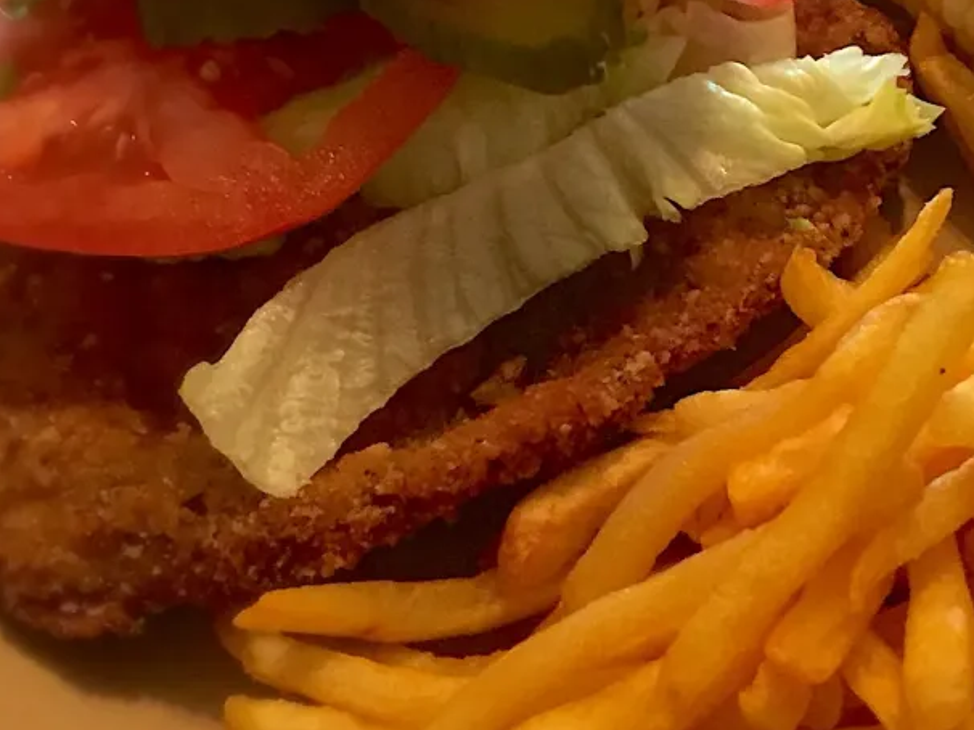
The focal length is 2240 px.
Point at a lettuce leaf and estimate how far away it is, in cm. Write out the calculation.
Pixel: (523, 248)
Edges: (195, 415), (902, 55)
Size in the image = √((902 − 195)² + (415 − 55)²) = 793 px
Actual size ≈ 10.5 cm
Depth = focal length × actual size ÷ size in the image = 2240 × 10.5 ÷ 793 = 29.7 cm
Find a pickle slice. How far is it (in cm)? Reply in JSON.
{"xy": [505, 5], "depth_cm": 29.2}
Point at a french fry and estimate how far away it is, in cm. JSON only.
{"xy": [818, 513], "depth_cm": 25.0}
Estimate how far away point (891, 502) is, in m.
0.256
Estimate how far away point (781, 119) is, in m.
0.314
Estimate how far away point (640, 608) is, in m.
0.254
